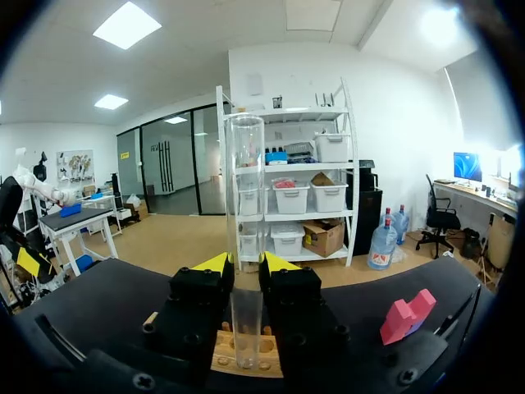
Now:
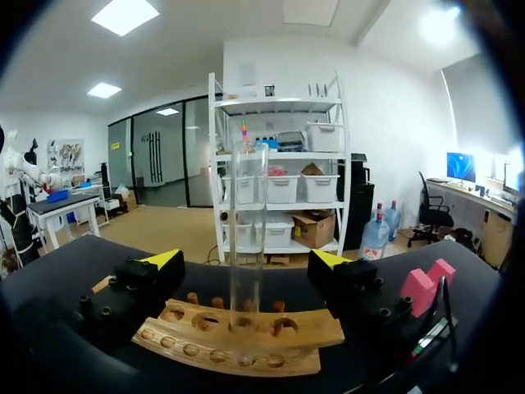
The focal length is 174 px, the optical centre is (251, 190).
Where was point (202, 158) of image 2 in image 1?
[212, 166]
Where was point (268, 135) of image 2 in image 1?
[277, 146]
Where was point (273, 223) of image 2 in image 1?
[284, 233]
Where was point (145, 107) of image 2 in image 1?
[153, 116]
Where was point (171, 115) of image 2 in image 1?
[180, 123]
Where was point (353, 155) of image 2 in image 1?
[361, 162]
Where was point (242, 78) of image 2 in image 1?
[249, 87]
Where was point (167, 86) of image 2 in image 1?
[174, 95]
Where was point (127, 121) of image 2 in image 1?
[136, 130]
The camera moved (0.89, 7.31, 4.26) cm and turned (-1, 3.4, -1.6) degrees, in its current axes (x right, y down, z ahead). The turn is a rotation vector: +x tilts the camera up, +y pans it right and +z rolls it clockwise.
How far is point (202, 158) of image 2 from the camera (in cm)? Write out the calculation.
Match in image 1: (212, 166)
Lens distortion: small
Corrected for the turn = (212, 166) rotated by (1, -3.4, 1.6) degrees = (202, 161)
Parallax in y = 161 - 158 = 3 px, too small to triangulate
Depth ≈ 320.0 cm
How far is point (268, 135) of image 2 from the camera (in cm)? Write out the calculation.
Match in image 1: (277, 146)
Lens distortion: small
Corrected for the turn = (277, 146) rotated by (1, -3.4, 1.6) degrees = (268, 144)
Parallax in y = 144 - 135 = 9 px, too small to triangulate
Depth ≈ 179.0 cm
